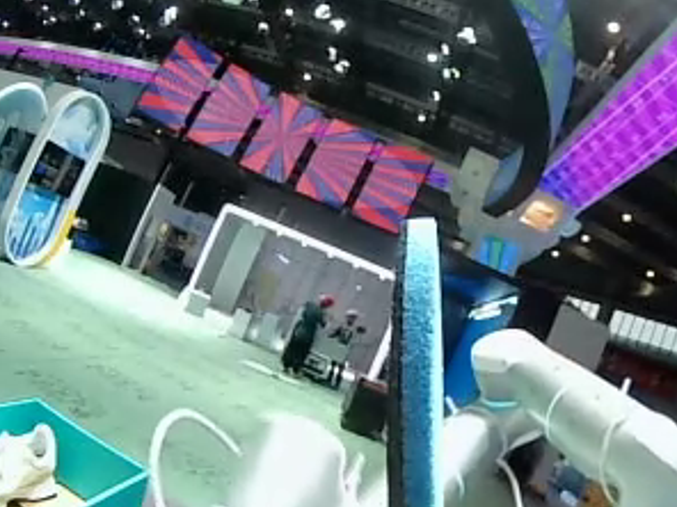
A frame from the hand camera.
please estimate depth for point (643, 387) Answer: about 569.6 centimeters
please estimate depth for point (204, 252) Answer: about 763.3 centimeters
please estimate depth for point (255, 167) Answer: about 753.9 centimeters
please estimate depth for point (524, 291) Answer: about 659.1 centimeters
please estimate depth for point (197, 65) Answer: about 751.0 centimeters
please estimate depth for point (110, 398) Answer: about 341.7 centimeters
